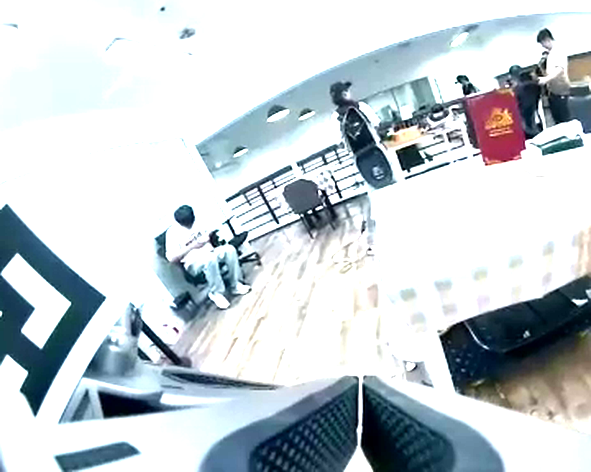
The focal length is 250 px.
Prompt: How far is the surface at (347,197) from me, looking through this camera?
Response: 14.4 ft.

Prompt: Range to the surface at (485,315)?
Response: 2.6 ft.

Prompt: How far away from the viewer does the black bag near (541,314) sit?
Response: 2.1 ft.

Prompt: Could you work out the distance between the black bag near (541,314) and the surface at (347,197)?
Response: 12.7 ft.

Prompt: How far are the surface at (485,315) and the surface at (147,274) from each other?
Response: 11.1 ft.

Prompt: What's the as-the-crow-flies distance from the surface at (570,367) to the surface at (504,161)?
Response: 2.9 ft.

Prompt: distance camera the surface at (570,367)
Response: 1.6 ft.

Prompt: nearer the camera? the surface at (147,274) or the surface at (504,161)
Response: The surface at (504,161).

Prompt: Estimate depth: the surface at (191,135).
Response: 15.0 ft.

